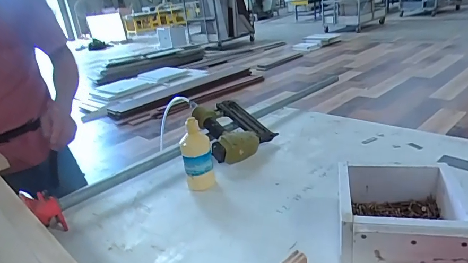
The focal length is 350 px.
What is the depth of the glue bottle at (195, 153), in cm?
83.7
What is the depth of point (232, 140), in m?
0.990
